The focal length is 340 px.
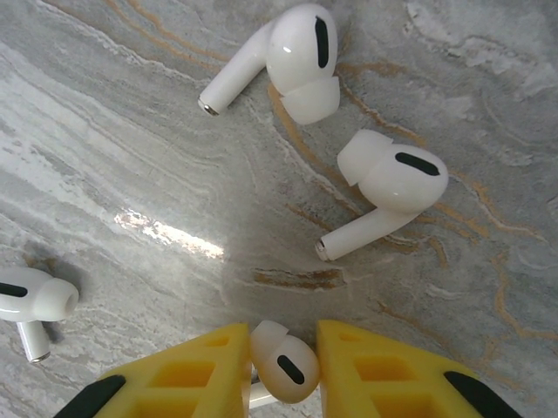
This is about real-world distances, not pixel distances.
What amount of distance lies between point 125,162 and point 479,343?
0.343 ft

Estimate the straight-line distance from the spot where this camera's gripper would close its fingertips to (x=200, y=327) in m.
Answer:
0.026

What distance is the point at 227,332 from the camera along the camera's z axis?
84 millimetres

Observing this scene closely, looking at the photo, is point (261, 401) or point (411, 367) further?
point (261, 401)

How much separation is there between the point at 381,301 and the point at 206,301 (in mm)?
49

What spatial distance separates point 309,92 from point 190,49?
0.108 feet

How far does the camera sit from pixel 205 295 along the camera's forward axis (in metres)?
0.098

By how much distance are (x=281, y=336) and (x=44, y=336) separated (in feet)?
0.265

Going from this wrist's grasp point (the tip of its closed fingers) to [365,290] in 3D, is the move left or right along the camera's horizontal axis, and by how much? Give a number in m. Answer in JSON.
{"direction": "right", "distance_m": 0.021}

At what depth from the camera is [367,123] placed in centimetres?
7.8

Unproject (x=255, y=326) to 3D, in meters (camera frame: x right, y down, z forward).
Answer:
(-0.007, 0.034, 0.098)

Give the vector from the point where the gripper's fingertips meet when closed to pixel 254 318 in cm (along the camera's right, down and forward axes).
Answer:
(-0.8, -0.4, 0.4)

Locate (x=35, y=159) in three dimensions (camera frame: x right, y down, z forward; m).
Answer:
(-0.069, -0.014, 0.095)

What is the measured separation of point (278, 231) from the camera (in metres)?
0.088

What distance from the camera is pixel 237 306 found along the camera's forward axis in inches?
3.81

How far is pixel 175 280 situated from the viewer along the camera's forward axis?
9.8 centimetres

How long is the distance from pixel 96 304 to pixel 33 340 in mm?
23

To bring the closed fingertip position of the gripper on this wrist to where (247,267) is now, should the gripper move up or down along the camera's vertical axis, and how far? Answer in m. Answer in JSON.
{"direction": "up", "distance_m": 0.019}

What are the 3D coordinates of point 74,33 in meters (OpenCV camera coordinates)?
(-0.051, -0.044, 0.084)

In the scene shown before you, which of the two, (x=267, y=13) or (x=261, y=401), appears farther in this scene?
(x=261, y=401)

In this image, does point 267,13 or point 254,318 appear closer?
point 267,13

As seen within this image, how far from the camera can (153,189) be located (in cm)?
9.1

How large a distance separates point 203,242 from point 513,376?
89 millimetres

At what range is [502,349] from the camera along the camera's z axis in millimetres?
86

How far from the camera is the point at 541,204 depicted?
76 millimetres
